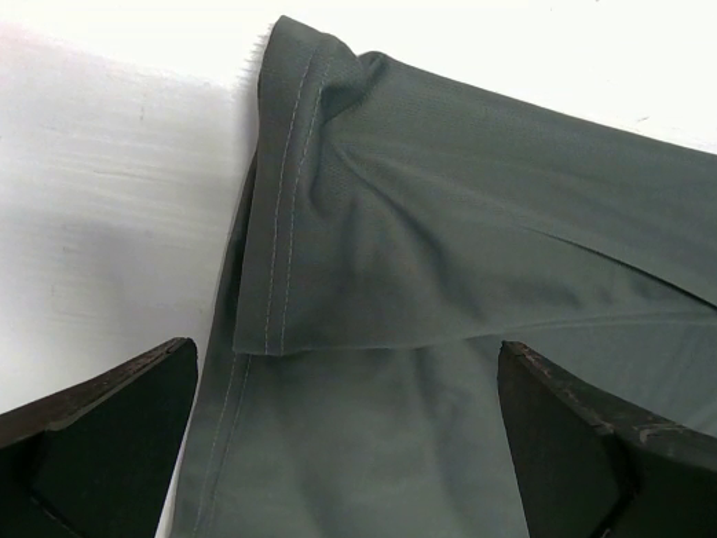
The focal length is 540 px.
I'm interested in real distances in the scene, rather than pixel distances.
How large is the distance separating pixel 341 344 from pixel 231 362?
0.157ft

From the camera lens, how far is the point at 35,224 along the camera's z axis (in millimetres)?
197

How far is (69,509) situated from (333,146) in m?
0.15

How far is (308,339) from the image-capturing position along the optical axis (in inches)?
9.19

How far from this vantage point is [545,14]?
0.696 ft

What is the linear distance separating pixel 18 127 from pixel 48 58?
2.6cm

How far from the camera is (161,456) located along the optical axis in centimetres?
12.5

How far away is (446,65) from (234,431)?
0.589ft

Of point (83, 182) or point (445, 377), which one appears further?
point (445, 377)

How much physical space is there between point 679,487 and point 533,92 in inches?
7.50

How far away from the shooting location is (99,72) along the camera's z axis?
0.18 m

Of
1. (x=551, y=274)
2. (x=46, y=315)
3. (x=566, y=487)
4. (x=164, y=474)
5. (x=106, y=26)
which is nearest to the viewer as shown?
(x=566, y=487)

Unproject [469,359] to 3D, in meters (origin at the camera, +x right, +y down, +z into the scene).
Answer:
(0.053, 0.043, 0.256)

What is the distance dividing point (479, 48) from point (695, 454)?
17.9 cm

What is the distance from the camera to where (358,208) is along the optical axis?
22.0cm

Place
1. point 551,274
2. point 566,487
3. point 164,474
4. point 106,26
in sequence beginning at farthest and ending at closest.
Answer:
point 551,274
point 106,26
point 164,474
point 566,487

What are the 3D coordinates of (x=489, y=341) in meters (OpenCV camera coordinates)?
(0.062, 0.035, 0.255)

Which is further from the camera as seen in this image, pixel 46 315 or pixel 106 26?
pixel 46 315

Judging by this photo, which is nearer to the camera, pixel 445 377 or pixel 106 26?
pixel 106 26

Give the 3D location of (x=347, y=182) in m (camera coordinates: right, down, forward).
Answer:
(-0.004, -0.034, 0.215)

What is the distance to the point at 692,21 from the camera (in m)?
0.23

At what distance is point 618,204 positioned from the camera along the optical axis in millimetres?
247

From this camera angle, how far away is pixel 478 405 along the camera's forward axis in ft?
0.87
